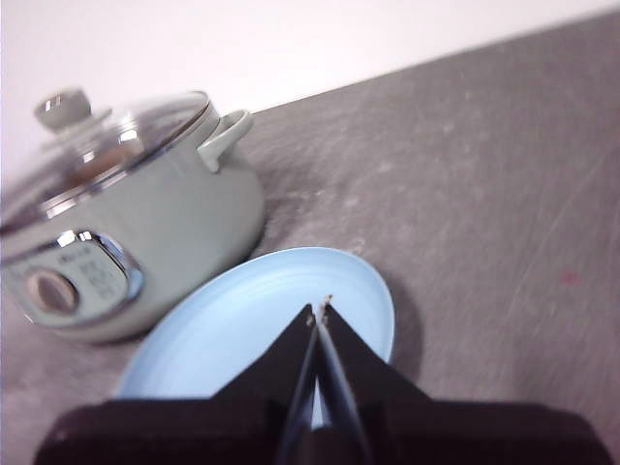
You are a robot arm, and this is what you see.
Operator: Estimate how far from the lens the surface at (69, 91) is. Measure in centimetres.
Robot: 38.0 centimetres.
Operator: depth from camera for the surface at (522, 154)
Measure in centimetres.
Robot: 38.6 centimetres.
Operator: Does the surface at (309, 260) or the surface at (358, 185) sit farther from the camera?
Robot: The surface at (358, 185).
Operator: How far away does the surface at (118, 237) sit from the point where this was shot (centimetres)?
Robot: 32.4 centimetres.
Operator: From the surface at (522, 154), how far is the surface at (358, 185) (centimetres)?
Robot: 15.7 centimetres.
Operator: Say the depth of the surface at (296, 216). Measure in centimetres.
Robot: 45.7 centimetres.
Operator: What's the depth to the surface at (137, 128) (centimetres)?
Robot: 48.4 centimetres.
